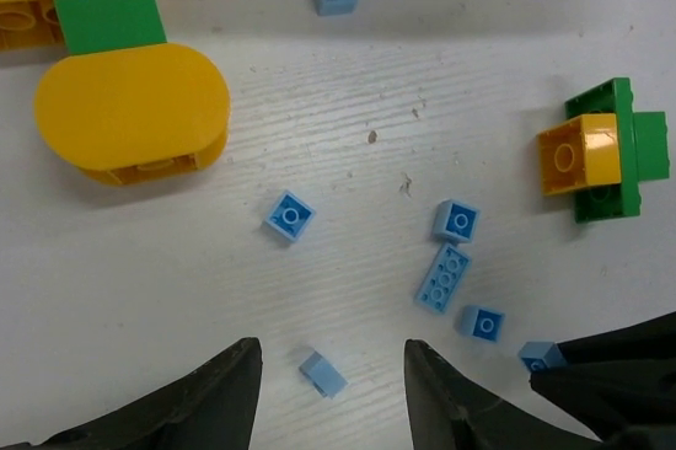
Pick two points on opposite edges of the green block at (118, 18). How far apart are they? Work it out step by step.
Actual size ≈ 3.1 cm
Edge pixels: (61, 26), (159, 13)
Apparent size = √((159 - 61)² + (26 - 13)²) = 99 px
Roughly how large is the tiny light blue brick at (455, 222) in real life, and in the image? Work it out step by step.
Actual size ≈ 1.9 cm
Edge pixels: (436, 216), (475, 228)
Apparent size = √((475 - 436)² + (228 - 216)²) = 41 px
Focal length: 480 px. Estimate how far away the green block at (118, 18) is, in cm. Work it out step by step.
Depth = focal length · actual size / apparent size = 480 · 3.1 / 99 = 15.0 cm
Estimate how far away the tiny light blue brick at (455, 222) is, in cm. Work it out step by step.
Depth = focal length · actual size / apparent size = 480 · 1.9 / 41 = 22.2 cm
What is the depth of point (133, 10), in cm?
16.0
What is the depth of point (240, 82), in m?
0.20
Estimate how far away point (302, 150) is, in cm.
20.9
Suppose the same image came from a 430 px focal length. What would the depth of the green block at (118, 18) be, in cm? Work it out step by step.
Depth = focal length · actual size / apparent size = 430 · 3.1 / 99 = 13.5 cm
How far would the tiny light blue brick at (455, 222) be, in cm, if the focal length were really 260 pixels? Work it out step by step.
Depth = focal length · actual size / apparent size = 260 · 1.9 / 41 = 12.0 cm
